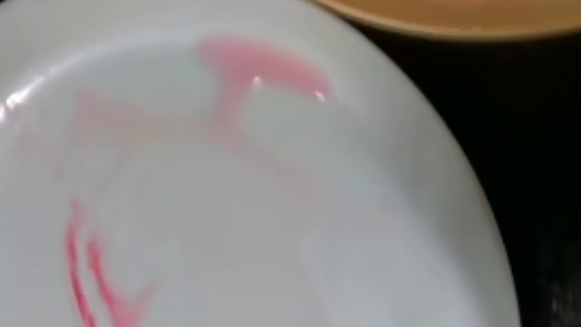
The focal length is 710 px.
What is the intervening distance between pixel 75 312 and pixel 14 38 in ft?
0.246

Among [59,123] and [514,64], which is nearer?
[514,64]

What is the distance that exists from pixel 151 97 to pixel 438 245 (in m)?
0.084

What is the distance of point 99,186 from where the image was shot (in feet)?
0.646

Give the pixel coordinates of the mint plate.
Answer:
(192, 297)

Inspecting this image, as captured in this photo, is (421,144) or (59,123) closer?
(421,144)

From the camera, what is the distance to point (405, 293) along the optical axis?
0.167 meters

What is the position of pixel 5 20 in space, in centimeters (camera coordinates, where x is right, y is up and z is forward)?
(-7.3, 3.6, 19.6)

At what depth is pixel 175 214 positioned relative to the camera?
0.189 m

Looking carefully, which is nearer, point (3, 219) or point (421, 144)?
point (421, 144)

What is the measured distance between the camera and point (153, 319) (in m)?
0.190

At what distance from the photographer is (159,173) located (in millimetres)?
191

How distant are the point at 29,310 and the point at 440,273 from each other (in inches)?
4.60

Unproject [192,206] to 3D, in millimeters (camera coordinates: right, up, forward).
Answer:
(-25, -11, 188)

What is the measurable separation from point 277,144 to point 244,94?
0.015 metres

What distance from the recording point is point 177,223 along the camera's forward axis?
18.9 cm

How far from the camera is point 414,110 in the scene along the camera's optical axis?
6.49 inches

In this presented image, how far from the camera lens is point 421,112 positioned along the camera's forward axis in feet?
0.536
